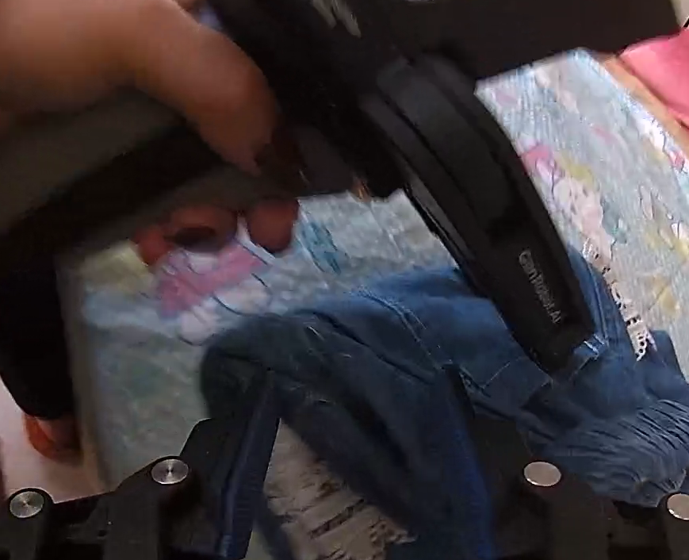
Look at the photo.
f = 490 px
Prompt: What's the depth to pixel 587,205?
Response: Close to 0.337 metres.

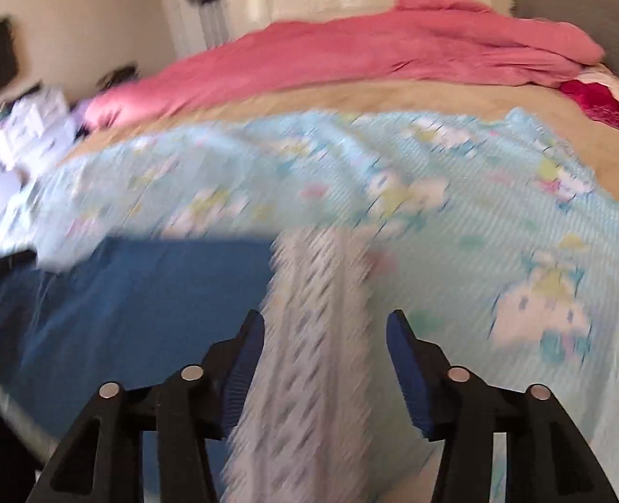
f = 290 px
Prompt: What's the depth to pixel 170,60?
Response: Close to 2.575 metres.

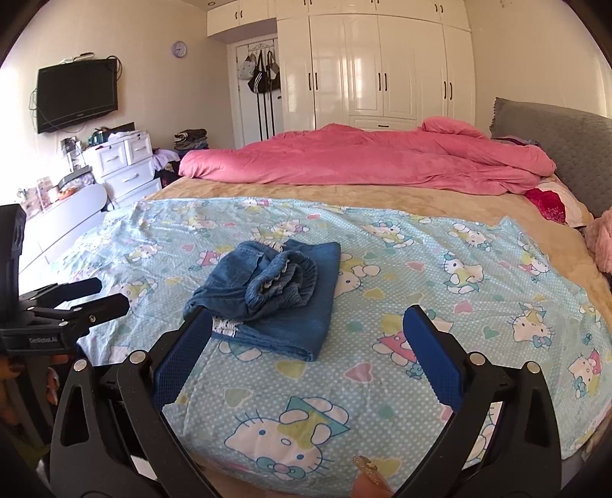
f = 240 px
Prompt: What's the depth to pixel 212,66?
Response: Close to 2.355 metres.

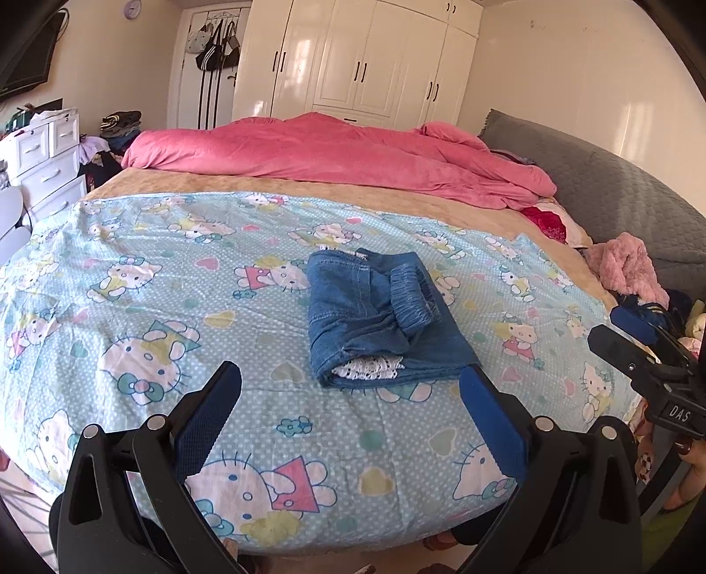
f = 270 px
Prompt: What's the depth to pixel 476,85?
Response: Close to 2.041 metres.

